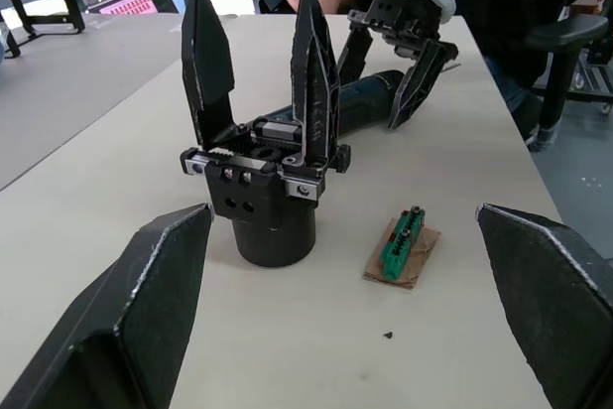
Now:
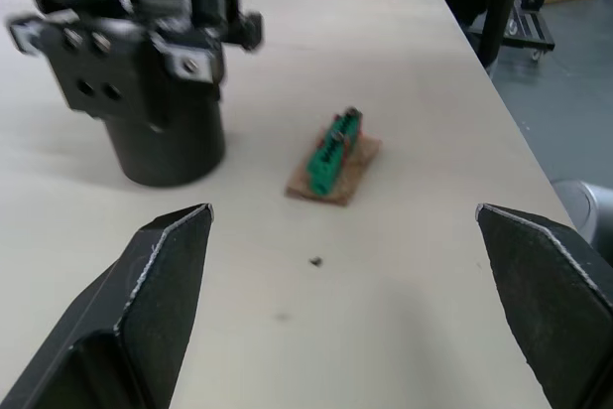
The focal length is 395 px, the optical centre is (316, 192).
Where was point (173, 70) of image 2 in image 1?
[290, 192]
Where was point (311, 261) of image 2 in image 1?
[385, 334]
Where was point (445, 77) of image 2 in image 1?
[497, 170]
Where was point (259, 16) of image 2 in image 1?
[349, 147]
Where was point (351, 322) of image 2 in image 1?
[416, 385]
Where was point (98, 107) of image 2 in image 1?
[236, 215]
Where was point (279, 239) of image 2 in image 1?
[359, 315]
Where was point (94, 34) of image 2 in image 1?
[243, 172]
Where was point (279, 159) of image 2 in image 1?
[357, 246]
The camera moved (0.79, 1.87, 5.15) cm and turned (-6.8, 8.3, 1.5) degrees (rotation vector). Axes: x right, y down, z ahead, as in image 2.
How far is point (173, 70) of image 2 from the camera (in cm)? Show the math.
Match in image 1: (290, 192)
Lens distortion: small
Corrected for the turn = (290, 192) rotated by (6.8, -8.3, -1.5) degrees = (230, 146)
Disparity in y = 146 - 70 = 76 px
Pixels from centre = 146 - 192 = -46 px
Depth = (focal length · move down - pixels from centre · move ahead) / disparity = (395 · 1.87 - (-46) · 5.15) / 76 = (738.65 - (-236.9)) / 76 = 975.55 / 76 = 12.8 cm
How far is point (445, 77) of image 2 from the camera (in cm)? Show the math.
Match in image 1: (497, 170)
Lens distortion: small
Corrected for the turn = (497, 170) rotated by (6.8, -8.3, -1.5) degrees = (432, 121)
Disparity in y = 121 - 77 = 44 px
Pixels from centre = 121 - 192 = -71 px
Depth = (focal length · move down - pixels from centre · move ahead) / disparity = (395 · 1.87 - (-71) · 5.15) / 44 = (738.65 - (-365.65)) / 44 = 1104.3 / 44 = 25.1 cm
